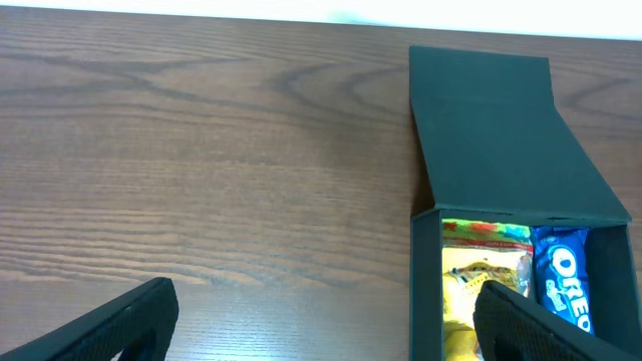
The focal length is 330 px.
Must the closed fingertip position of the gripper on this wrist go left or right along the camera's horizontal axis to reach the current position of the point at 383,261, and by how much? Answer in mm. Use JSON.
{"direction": "right", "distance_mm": 71}

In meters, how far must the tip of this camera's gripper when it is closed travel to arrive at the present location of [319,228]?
0.292

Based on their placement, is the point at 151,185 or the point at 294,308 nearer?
the point at 294,308

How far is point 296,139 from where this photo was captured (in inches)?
16.22

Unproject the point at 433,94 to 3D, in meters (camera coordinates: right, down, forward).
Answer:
(0.147, -0.115, 0.434)

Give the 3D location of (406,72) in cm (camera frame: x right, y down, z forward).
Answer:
(11.3, -14.8, 44.3)

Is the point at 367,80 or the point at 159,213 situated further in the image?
the point at 367,80

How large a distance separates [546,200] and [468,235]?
0.084 metres

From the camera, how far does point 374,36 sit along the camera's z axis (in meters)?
0.455

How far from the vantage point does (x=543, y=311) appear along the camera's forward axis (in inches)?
2.83

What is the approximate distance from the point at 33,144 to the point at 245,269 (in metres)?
0.303

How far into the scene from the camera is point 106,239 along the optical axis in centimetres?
37.1

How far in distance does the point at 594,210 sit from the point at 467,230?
0.397 feet

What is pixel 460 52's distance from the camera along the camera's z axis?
0.455m

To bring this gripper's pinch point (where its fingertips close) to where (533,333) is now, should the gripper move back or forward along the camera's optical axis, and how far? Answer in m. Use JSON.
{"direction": "back", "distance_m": 0.026}

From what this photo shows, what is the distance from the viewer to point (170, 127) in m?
0.408

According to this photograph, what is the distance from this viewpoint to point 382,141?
0.417 metres

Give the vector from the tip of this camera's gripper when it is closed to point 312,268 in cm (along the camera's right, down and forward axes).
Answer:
(-1.2, 6.7, 28.0)

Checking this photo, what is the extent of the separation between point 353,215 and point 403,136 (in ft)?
0.400

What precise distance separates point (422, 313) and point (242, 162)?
0.266 m

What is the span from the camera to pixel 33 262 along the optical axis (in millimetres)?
362

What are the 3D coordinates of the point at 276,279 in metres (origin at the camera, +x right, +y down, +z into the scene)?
(-0.054, 0.112, 0.370)

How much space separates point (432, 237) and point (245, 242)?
0.208m

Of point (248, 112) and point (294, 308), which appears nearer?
point (294, 308)

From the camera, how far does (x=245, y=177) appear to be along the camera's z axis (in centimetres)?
39.7
